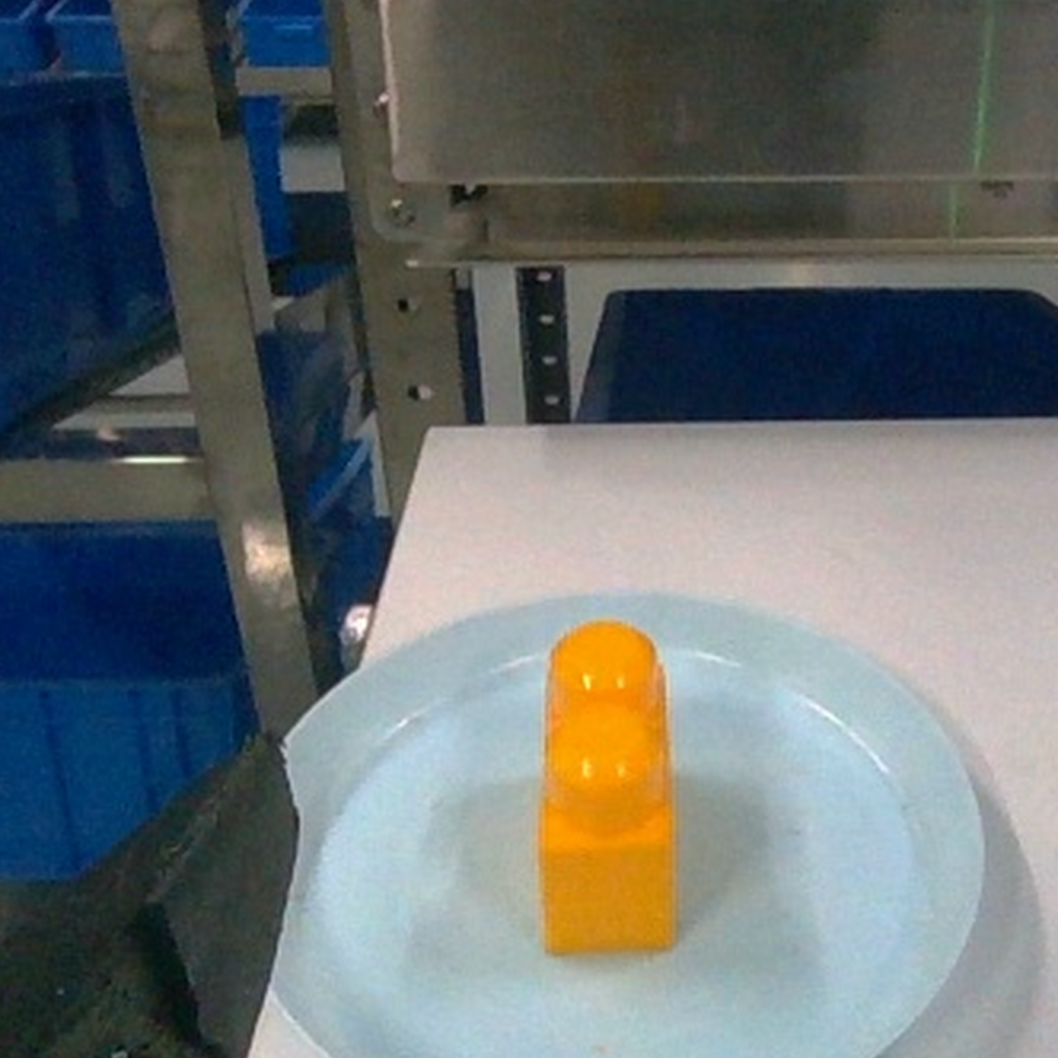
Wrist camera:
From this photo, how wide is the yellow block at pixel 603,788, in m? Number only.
0.031
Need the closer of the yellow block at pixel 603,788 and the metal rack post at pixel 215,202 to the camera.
yellow block
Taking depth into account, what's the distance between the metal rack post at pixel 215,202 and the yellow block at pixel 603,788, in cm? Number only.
40.5
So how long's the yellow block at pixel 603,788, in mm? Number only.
78
